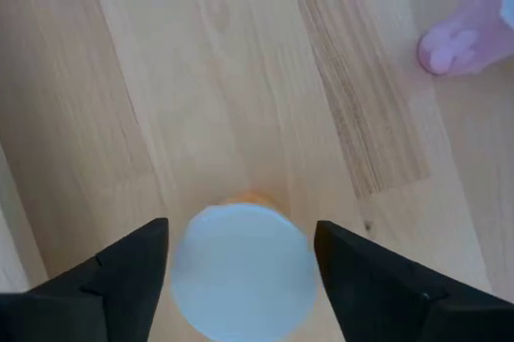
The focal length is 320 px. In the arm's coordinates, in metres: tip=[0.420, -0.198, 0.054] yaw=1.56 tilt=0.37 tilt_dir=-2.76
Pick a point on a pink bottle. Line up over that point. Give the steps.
Pink bottle: pixel (479, 35)
Spot straight below the gripper: (243, 236)
Offset right in the picture ≈ 0.083 m
Offset up in the picture ≈ 0.071 m
Picture right, in the arm's axes = (cos(yaw), sin(yaw)) = (cos(1.56), sin(1.56)) = (0.011, 1.000)
Picture up, in the arm's axes = (-sin(yaw), cos(yaw)) = (-1.000, 0.011)
Move = offset right × picture right + offset up × picture up = 0.083 × (0.011, 1.000) + 0.071 × (-1.000, 0.011) = (-0.070, 0.084) m
Target = tip + move = (0.420, -0.198) + (-0.070, 0.084) = (0.350, -0.114) m
Length of the move = √((-0.070)² + 0.084²) = 0.109 m
Lined up to begin with (within 0.02 m)? 0.109 ≥ 0.02, so no
